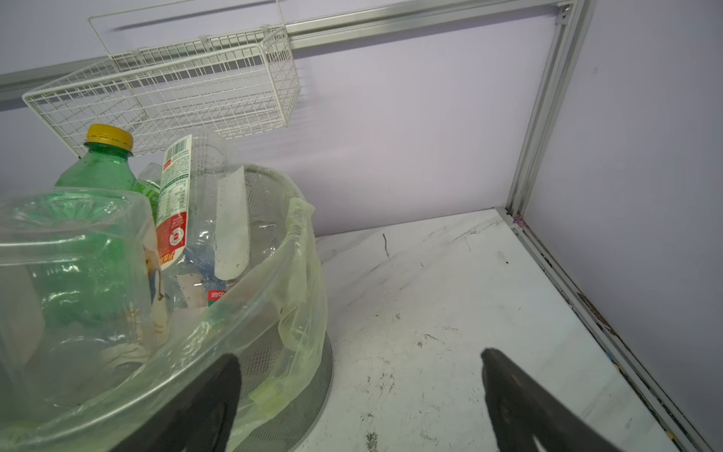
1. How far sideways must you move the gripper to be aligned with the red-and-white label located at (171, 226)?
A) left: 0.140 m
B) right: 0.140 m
A
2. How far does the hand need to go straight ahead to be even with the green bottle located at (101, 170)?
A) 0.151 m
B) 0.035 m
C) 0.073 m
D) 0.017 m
A
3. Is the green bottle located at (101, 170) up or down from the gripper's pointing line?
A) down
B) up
B
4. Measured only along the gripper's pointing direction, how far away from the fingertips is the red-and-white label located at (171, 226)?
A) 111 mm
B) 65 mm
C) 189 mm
A
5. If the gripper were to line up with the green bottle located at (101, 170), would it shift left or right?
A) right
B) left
B
